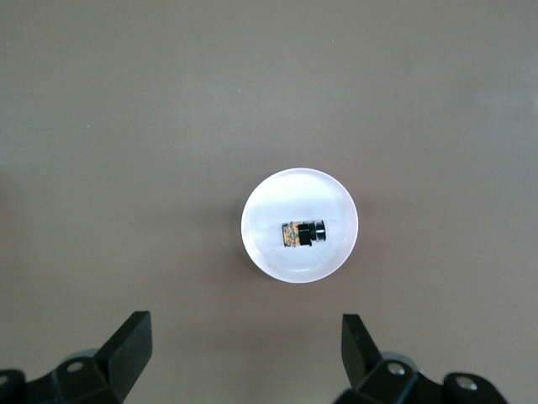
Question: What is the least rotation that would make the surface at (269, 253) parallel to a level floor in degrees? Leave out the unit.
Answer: 6

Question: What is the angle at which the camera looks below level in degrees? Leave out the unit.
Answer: 82

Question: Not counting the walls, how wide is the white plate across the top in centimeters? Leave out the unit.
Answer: 17.3

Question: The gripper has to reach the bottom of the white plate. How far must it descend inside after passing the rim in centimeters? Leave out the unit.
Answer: 1.4

